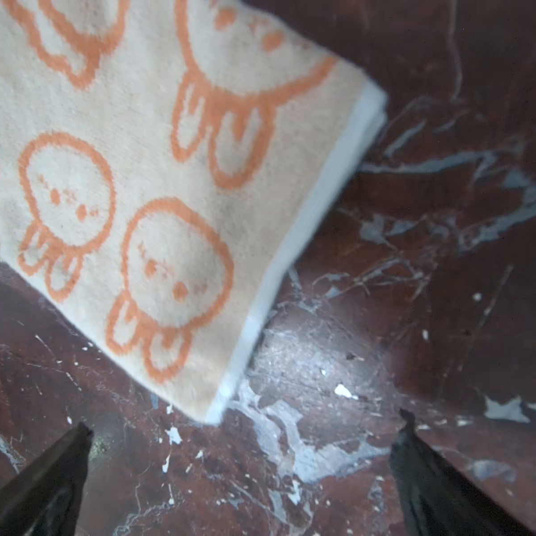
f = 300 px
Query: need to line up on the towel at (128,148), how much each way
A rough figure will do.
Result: left 4 centimetres / up 7 centimetres
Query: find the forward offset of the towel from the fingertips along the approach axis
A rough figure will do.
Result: 6 centimetres
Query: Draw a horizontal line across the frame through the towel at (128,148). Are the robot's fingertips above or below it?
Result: below
